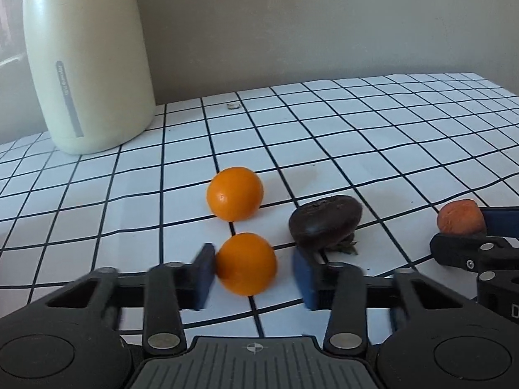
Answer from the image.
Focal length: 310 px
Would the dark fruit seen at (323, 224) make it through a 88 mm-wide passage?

Yes.

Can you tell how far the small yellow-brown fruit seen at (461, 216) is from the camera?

The camera is 15 cm from the small yellow-brown fruit seen at (461, 216).

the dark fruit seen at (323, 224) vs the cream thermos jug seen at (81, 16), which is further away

The cream thermos jug lies farther out.

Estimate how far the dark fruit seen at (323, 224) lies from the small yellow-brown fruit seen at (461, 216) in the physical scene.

Close to 9 cm.

